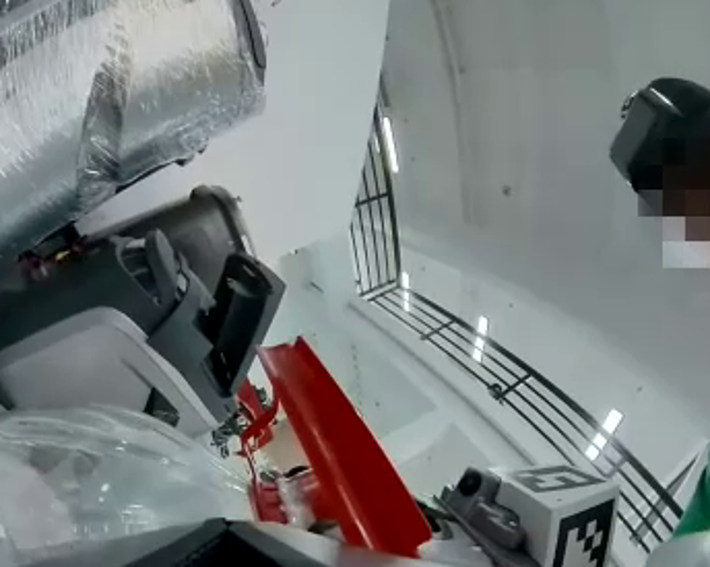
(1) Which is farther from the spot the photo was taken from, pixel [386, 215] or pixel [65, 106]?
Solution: pixel [386, 215]
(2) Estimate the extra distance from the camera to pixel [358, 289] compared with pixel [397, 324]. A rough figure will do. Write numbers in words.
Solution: three feet
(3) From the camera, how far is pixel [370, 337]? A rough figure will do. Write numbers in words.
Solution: fourteen feet
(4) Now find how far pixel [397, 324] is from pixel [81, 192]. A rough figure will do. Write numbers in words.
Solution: thirteen feet
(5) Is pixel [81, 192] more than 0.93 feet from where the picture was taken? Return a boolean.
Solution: true
